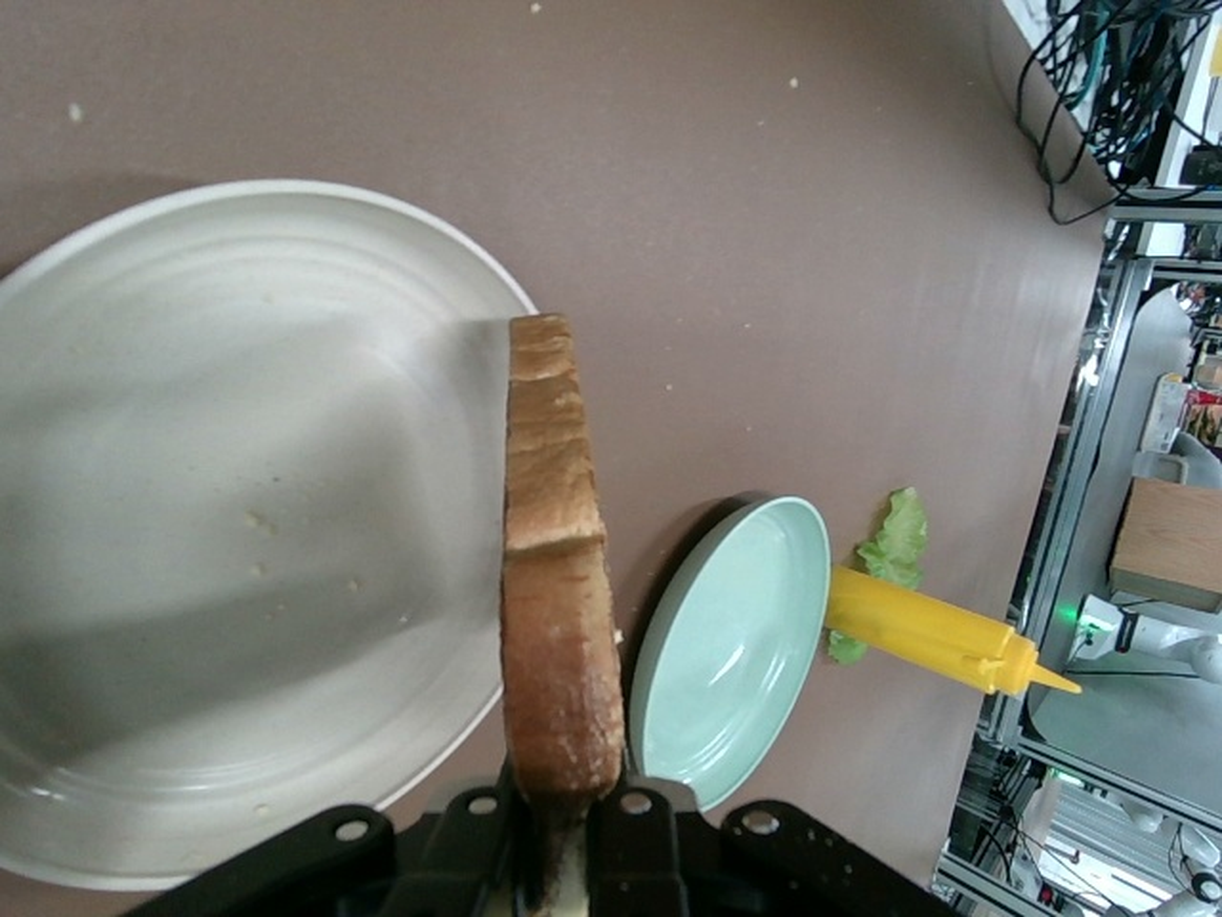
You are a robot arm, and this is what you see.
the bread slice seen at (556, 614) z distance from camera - 0.118 meters
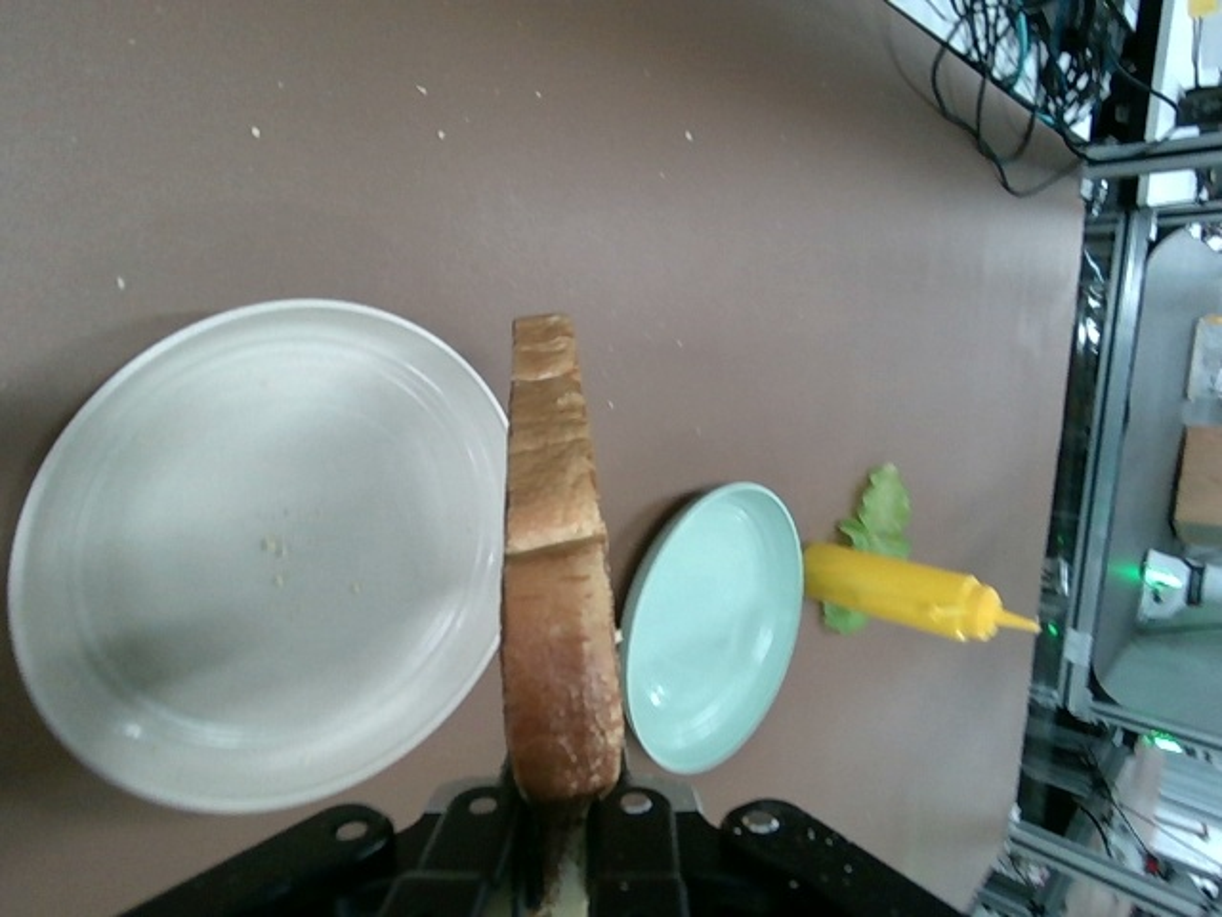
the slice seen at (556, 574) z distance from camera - 0.122 meters
